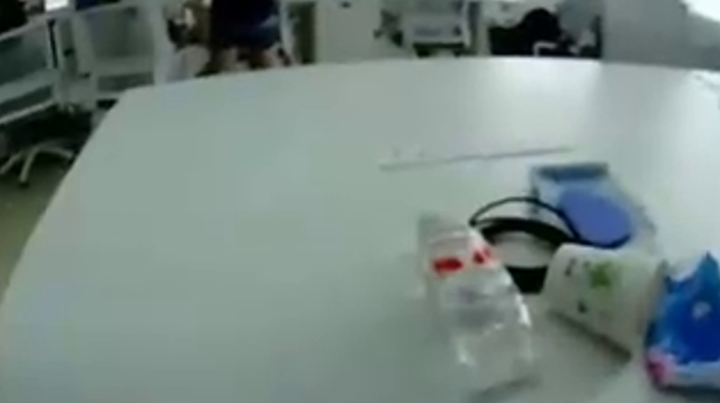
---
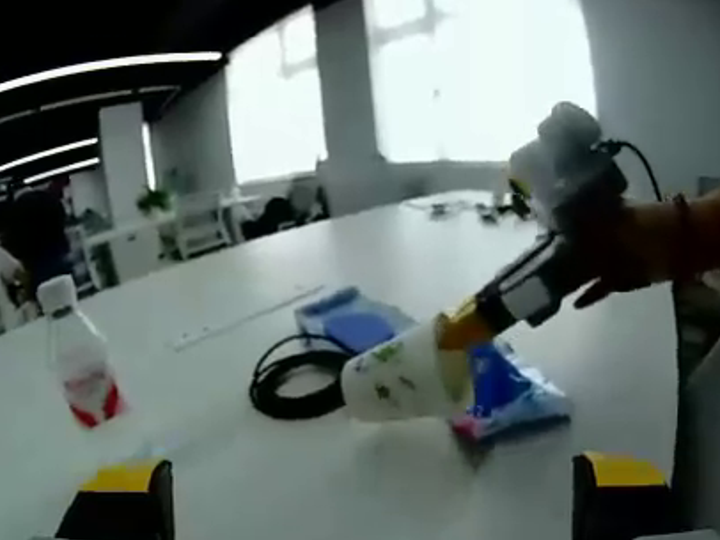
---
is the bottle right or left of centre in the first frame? right
